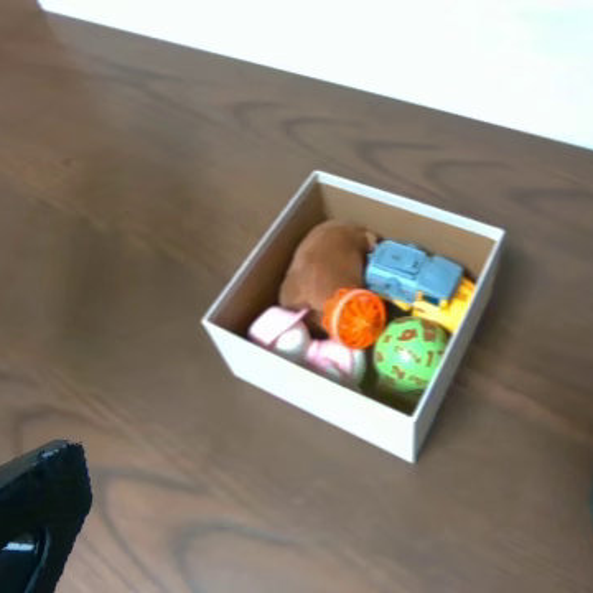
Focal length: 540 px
- Tell me which way the green ball should move sideways to be centred in the frame.
- Left
- With the gripper fingers opening to 70 millimetres, is the green ball too wide to fit between them?
- No
- Based on the image, is the orange ribbed wheel less than 20 millimetres across?
- No
- the spot where the orange ribbed wheel located at (356, 312) is: what camera-relative move (left/right, up/down, forward/back) gets the green ball located at (410, 345) there?
- Left 44 millimetres, then up 26 millimetres, then forward 11 millimetres
